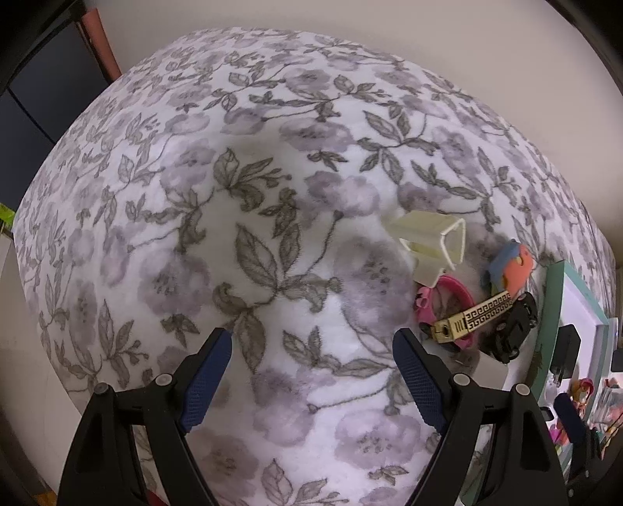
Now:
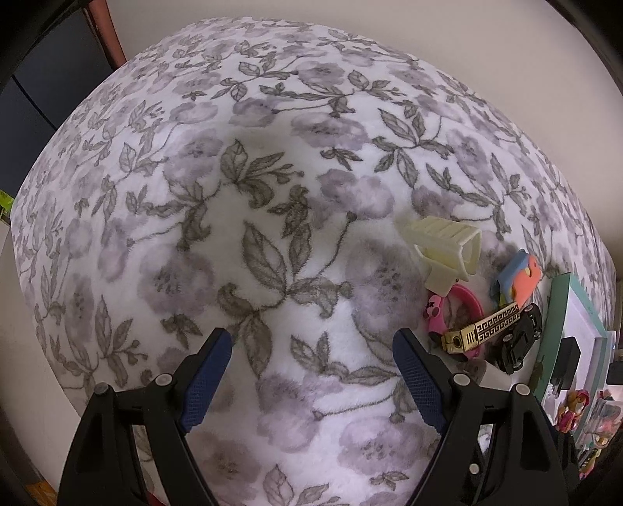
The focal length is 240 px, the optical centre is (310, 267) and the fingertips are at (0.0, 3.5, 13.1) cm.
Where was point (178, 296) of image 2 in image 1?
[176, 297]
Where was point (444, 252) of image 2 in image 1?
[427, 244]
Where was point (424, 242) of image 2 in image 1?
[410, 236]
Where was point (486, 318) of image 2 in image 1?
[475, 306]
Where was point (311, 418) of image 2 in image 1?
[306, 411]
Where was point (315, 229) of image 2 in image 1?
[304, 228]
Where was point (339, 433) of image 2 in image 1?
[334, 426]
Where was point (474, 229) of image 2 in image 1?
[456, 220]
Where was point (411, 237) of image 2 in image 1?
[397, 232]
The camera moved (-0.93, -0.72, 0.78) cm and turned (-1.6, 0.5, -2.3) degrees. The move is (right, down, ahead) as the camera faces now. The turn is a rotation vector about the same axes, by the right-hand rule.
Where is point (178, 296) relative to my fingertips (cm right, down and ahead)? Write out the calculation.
In image 1: (176, 297)
Lens distortion: significant, but it mostly cancels in the depth
Without the rotation = (176, 297) rotated by (1.6, -0.5, 2.3) degrees = (173, 285)
Parallax in y = 285 − 296 = -11 px
Pixels from centre = 285 − 267 = 18 px
Depth = (focal length × move down − pixels from centre × move ahead) / parallax = (240 × (-0.72) − 18 × 0.78) / (-11) = (-172.8 − 14.04) / (-11) = -186.84 / (-11) = 17.0 cm
Right of the camera ≈ -10.6 cm
Down from the camera ≈ 2.3 cm
From the fingertips = (right, down, depth) − fingertips = (-10.6, 2.3, 17.0) − (0.0, 3.5, 13.1) = (-10.6, -1.2, 3.9) cm
Between the fingers? no
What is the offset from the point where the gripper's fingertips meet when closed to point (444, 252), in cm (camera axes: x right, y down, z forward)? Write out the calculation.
In image 1: (427, 244)
Lens distortion: too large to triangulate
Estimated depth ≈ 13.8 cm
Right of the camera ≈ 8.7 cm
Down from the camera ≈ -1.0 cm
From the fingertips = (right, down, depth) − fingertips = (8.7, -1.0, 13.8) − (0.0, 3.5, 13.1) = (8.7, -4.5, 0.7) cm
Between the fingers? no
